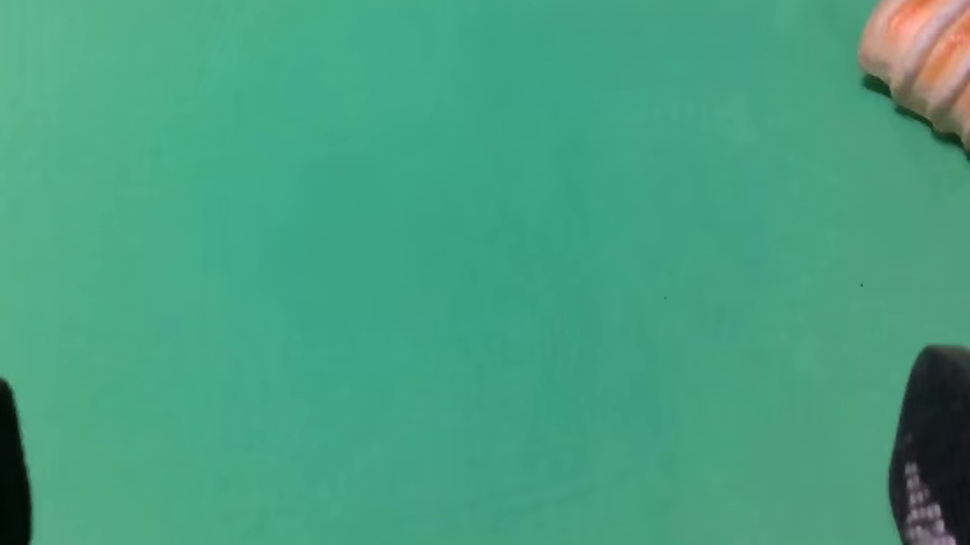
Question: After a 620 millimetres push forward along its pointing axis, is the end effector still shy of the loaf located at (921, 51)?
Answer: Nope.

Question: So is the loaf located at (921, 51) left of the fingers, or right of them?
Answer: Right.

